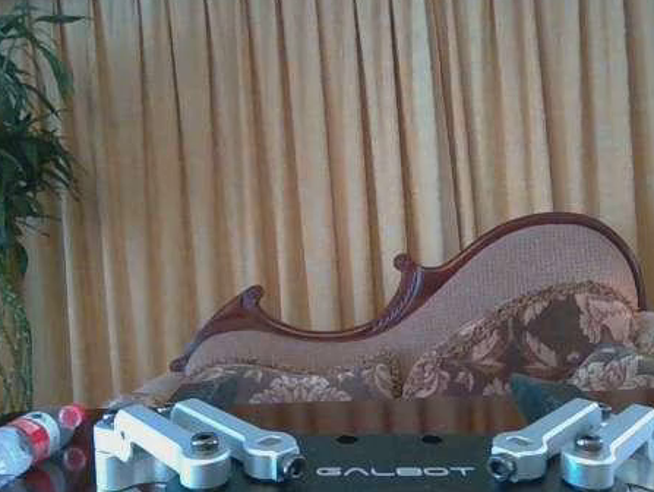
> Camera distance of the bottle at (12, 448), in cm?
69.8
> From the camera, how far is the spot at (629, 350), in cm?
134.3
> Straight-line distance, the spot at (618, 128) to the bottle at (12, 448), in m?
2.518
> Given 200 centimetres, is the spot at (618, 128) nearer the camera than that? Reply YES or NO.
NO
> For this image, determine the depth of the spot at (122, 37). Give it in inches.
109.3
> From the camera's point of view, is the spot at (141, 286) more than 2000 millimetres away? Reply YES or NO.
YES
